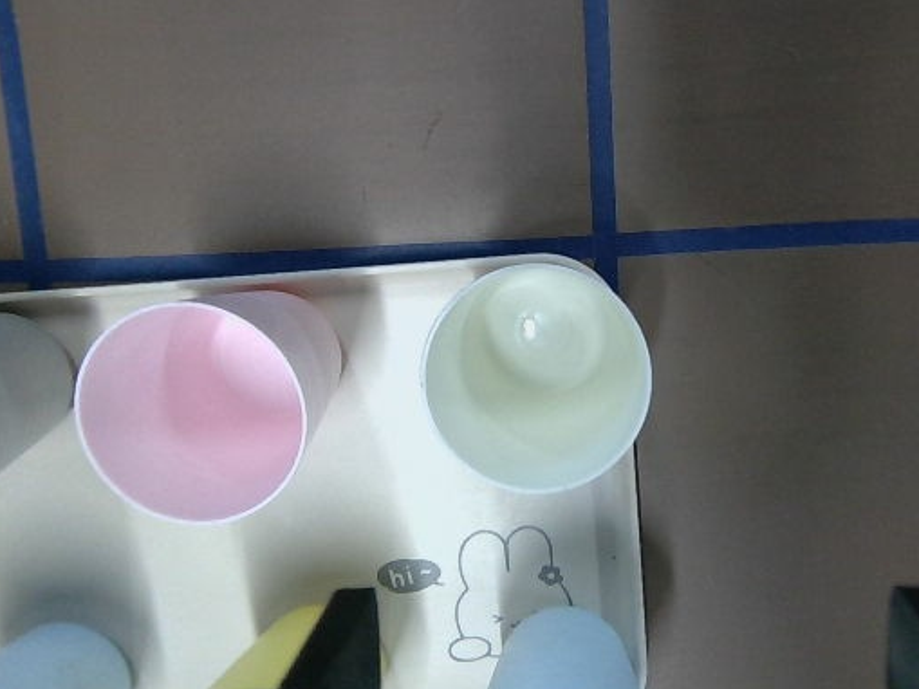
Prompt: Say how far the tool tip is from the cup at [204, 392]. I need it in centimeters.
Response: about 24.0cm

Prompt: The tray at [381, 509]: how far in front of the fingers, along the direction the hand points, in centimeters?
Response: about 20.4cm

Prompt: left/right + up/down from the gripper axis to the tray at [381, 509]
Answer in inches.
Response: left 3.9in, then down 2.2in

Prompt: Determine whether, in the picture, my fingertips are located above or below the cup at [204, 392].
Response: below

